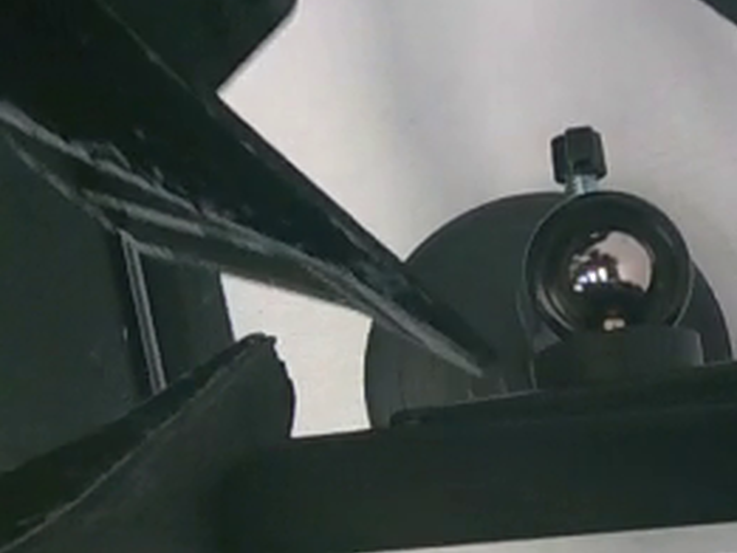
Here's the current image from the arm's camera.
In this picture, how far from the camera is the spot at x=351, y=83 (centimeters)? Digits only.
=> 39.9
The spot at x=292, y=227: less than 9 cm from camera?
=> No.
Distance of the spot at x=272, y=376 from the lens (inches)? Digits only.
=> 5.7
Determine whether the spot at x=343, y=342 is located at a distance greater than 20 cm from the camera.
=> Yes.
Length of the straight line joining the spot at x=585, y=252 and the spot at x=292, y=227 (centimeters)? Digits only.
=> 4.8
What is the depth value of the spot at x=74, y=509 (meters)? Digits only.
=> 0.096
